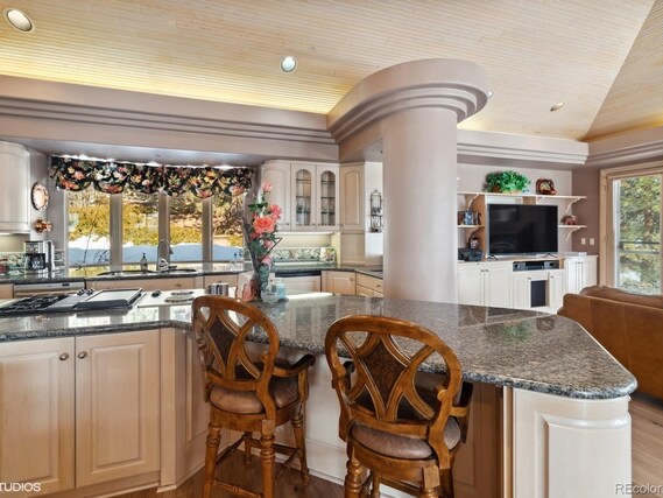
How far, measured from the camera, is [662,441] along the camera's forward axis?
2.37 meters

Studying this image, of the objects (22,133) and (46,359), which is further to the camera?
(22,133)

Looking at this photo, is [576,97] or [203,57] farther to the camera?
[576,97]

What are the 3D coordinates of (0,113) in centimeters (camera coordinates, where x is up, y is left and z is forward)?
(136, 333, 334)

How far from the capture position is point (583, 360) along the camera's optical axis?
1.23m

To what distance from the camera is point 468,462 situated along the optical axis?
1.55m

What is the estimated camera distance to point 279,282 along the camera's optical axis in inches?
89.4

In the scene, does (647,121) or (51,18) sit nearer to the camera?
(51,18)

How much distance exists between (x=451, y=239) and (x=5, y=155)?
464 centimetres

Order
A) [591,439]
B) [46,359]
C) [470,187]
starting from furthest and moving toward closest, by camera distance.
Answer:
[470,187]
[46,359]
[591,439]

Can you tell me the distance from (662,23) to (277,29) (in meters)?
4.28

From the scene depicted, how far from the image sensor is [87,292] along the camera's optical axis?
7.96 ft

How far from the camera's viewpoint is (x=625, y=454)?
1057mm

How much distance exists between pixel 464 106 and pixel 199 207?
3.87 m

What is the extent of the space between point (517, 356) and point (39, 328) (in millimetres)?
2073

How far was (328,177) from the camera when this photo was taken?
491 centimetres

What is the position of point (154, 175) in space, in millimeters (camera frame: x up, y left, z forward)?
(1009, 2442, 4659)

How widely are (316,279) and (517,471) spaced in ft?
11.8

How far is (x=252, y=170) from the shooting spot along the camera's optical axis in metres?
5.18

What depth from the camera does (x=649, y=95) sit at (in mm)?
4954

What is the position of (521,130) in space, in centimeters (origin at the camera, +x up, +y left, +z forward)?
(187, -297, 559)

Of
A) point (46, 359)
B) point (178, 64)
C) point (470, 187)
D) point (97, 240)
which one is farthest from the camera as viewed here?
point (470, 187)

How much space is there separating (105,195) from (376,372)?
5.04 meters
